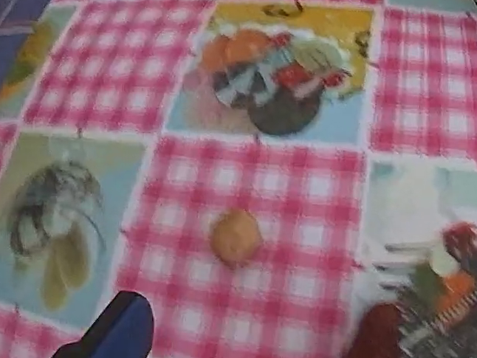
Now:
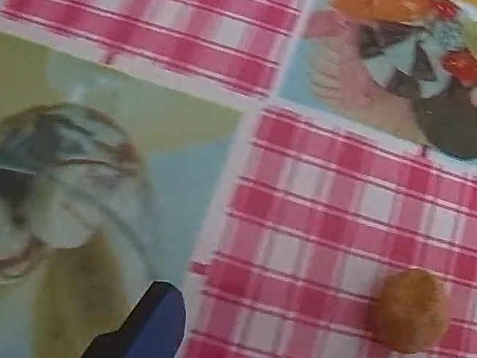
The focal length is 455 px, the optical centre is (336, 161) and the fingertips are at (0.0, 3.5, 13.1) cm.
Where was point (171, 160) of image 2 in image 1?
[111, 178]
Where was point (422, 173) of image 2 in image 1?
[255, 152]
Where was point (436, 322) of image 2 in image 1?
[250, 245]
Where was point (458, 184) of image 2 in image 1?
[282, 154]
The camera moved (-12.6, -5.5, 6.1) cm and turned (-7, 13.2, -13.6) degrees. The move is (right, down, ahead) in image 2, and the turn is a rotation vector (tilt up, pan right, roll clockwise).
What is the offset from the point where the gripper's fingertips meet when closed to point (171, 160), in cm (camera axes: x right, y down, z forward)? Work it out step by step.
In image 1: (111, 178)
Lens distortion: too large to triangulate
Depth ≈ 14.4 cm
Right of the camera ≈ -5.5 cm
Down from the camera ≈ 0.0 cm
From the fingertips = (right, down, depth) - fingertips = (-5.5, 0.0, 14.4) - (0.0, 3.5, 13.1) = (-5.5, -3.5, 1.3) cm
If I closed now, would that point be between the fingertips? no
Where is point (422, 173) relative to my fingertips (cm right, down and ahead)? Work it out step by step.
In image 1: (255, 152)
Lens distortion: small
Corrected for the turn = (255, 152) rotated by (7, -13.2, 13.6) degrees = (151, 60)
Shift in x = 151 - 422 = -271 px
Pixels from centre = 151 - 336 = -185 px
Depth = (focal length · move right - pixels from centre · move ahead) / shift = (455 · (-12.6) - (-185) · 6.1) / (-271) = (-5733 - (-1128.5)) / (-271) = -4604.5 / (-271) = 17.0 cm
Right of the camera = (x - centre x) · depth / focal length = (422 - 336) · 17.0 / 455 = 3.2 cm
Down from the camera = (y - centre y) · depth / focal length = (173 - 161) · 17.0 / 455 = 0.4 cm
From the fingertips = (right, down, depth) - fingertips = (3.2, 0.4, 17.0) - (0.0, 3.5, 13.1) = (3.2, -3.1, 3.9) cm
If I closed now, would that point be between the fingertips? no
